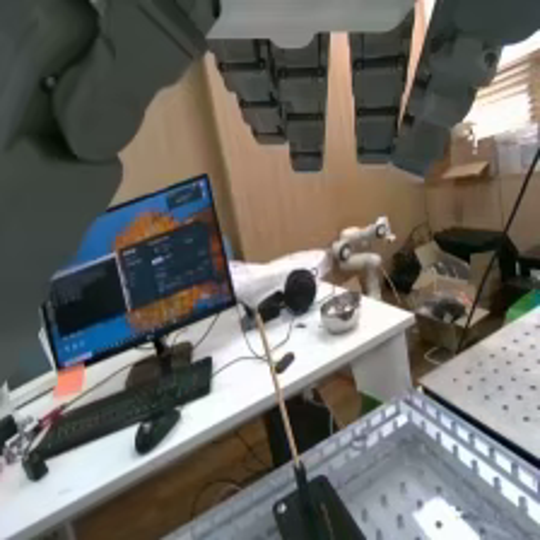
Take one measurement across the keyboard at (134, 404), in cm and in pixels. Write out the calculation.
Real size ≈ 43.6 cm
Edge pixels: (42, 441), (210, 375)
Apparent size = √((210 − 42)² + (441 − 375)²) = 180 px
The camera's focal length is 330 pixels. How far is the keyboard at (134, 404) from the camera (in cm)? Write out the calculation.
Distance from the camera = focal length × real size ÷ apparent size = 330 × 43.6 ÷ 180 = 79.9 cm
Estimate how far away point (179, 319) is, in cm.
101.8
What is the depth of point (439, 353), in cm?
212.5
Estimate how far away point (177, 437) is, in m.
0.693
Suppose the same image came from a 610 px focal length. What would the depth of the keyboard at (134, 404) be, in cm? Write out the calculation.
Distance from the camera = focal length × real size ÷ apparent size = 610 × 43.6 ÷ 180 = 147.8 cm
